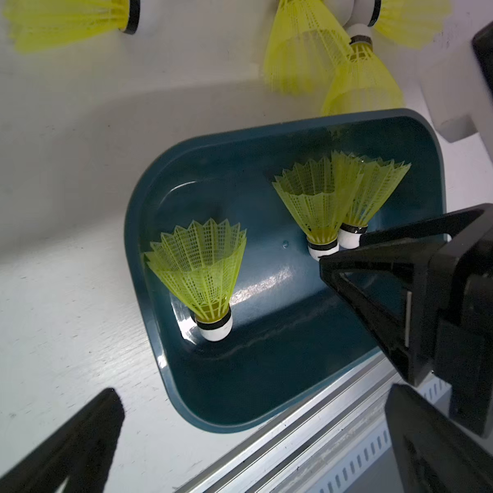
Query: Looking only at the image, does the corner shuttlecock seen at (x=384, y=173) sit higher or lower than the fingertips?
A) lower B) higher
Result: B
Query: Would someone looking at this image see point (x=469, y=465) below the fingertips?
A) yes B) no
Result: A
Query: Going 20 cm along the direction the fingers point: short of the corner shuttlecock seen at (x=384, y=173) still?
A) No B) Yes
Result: A
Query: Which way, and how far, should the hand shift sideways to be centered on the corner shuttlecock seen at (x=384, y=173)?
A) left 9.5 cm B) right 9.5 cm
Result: B
